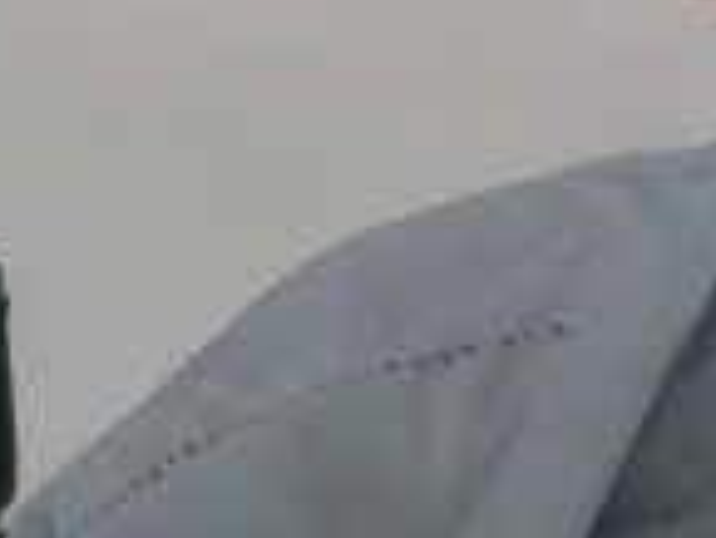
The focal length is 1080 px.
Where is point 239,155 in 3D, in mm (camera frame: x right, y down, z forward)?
(-36, -35, 330)

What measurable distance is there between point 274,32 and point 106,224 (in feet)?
0.317

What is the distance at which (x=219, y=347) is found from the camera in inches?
8.57

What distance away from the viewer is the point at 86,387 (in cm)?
27.8

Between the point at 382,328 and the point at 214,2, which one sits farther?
the point at 214,2

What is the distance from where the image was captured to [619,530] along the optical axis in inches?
8.34

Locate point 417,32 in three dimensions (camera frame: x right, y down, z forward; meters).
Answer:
(0.020, -0.079, 0.357)

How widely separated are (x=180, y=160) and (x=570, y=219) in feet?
0.513

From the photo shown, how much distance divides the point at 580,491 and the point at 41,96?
255mm

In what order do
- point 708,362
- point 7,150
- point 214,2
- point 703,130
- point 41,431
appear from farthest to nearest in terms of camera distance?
point 214,2
point 7,150
point 703,130
point 41,431
point 708,362

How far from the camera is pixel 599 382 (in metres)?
0.188

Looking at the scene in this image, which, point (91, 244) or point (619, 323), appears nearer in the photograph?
point (619, 323)

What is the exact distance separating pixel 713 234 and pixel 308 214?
0.136 m

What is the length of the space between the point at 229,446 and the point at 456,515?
4.4cm

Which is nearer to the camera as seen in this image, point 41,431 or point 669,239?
point 669,239

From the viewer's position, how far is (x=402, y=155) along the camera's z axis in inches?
12.58

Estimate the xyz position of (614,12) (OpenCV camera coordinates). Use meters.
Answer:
(0.083, -0.083, 0.349)

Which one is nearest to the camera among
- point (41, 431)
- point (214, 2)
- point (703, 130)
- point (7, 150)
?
point (41, 431)

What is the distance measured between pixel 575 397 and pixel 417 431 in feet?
0.093

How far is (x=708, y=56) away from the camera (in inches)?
12.93

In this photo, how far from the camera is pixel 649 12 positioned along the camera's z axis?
0.347 m

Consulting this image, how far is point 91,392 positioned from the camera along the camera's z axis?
27.7 centimetres

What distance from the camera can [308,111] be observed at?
338 millimetres
